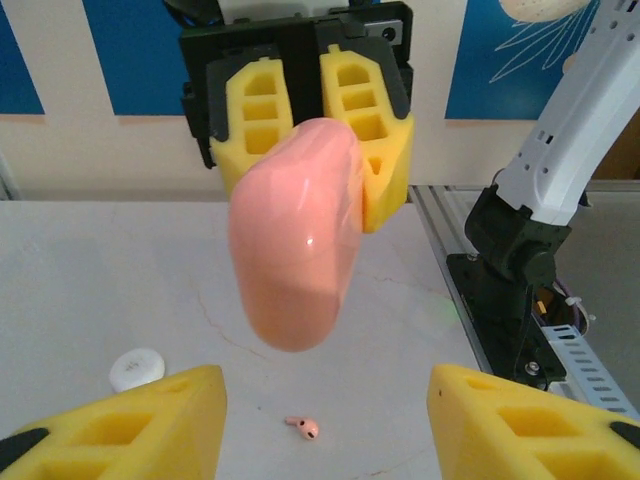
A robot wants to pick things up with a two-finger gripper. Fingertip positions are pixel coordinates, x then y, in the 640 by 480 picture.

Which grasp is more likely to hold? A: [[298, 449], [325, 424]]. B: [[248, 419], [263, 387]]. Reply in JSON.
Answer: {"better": "A", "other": "misses"}

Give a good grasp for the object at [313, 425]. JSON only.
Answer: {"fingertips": [[290, 443], [312, 413]]}

